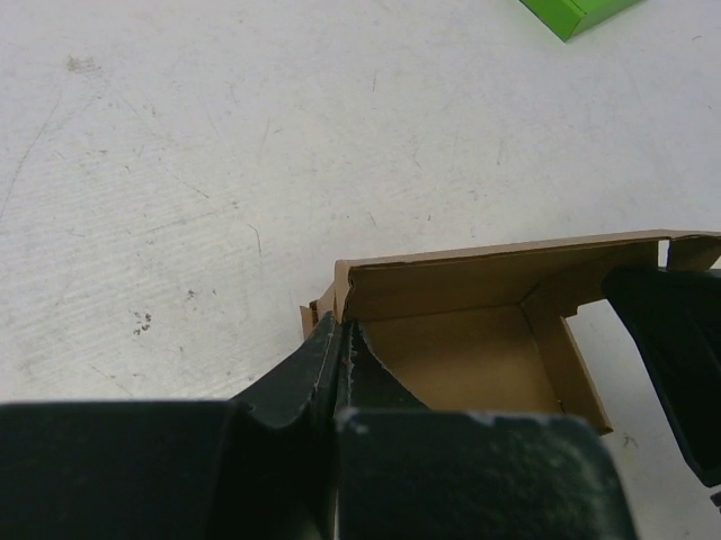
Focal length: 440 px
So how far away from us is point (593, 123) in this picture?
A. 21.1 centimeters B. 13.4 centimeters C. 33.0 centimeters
C.

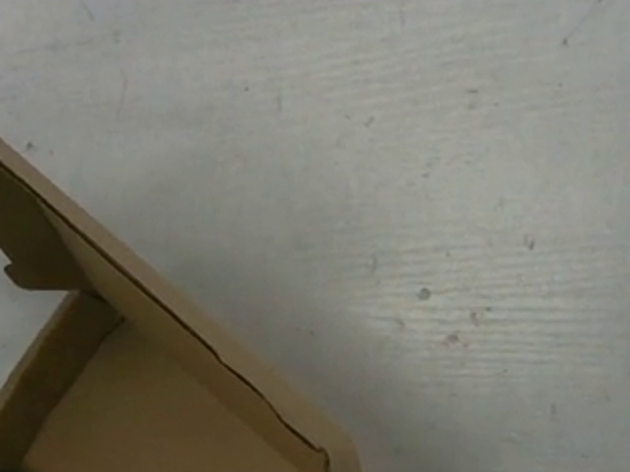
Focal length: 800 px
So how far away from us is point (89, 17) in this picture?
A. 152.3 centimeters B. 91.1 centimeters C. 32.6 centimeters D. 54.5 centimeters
C.

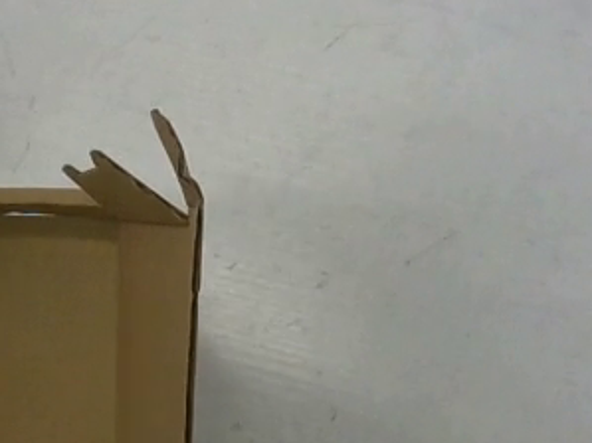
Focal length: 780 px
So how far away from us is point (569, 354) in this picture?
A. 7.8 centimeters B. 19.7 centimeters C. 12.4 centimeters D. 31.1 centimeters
D.

